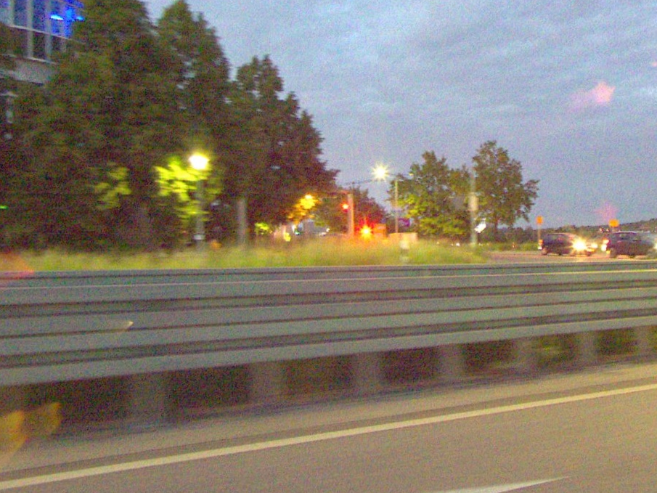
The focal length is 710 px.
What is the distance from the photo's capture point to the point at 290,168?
1897 inches

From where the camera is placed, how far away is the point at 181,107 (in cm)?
3582

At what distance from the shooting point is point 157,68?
1183 inches

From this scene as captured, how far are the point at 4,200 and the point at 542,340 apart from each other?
25.7 meters

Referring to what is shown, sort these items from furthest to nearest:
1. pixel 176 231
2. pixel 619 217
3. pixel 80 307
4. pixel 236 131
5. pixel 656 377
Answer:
pixel 619 217 > pixel 236 131 > pixel 176 231 > pixel 656 377 > pixel 80 307

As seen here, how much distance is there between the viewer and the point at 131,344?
17.1ft

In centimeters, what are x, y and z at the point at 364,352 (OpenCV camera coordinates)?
(31, 87, 615)

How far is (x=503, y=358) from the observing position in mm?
8011

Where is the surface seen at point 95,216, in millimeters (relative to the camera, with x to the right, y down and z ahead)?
(-8773, -1112, 27515)

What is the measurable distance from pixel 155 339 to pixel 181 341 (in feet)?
0.64

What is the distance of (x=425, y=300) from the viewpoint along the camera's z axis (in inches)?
257

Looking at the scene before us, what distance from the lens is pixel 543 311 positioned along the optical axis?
723cm

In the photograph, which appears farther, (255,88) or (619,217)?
(619,217)

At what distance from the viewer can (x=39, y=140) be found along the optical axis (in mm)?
27081

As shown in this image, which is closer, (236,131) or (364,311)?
(364,311)

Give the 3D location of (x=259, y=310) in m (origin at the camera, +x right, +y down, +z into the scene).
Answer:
(-0.54, 0.48, 5.68)

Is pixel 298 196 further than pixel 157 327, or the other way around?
pixel 298 196

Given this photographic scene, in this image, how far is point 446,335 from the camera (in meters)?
6.70

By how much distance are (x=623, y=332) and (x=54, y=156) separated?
22.6 metres

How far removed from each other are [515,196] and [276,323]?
7103 centimetres

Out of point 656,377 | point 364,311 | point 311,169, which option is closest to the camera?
point 364,311

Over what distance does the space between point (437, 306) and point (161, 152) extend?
2281cm

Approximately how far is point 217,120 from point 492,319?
27400 millimetres
